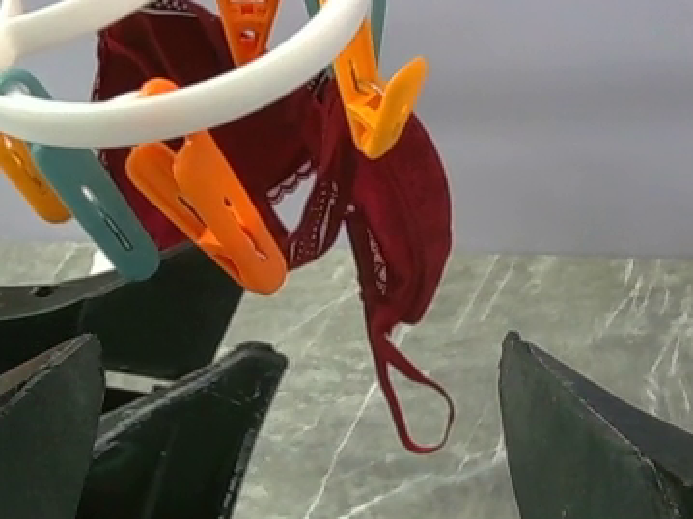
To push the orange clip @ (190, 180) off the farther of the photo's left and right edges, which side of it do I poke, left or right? Left
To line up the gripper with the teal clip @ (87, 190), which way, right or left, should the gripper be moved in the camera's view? Left
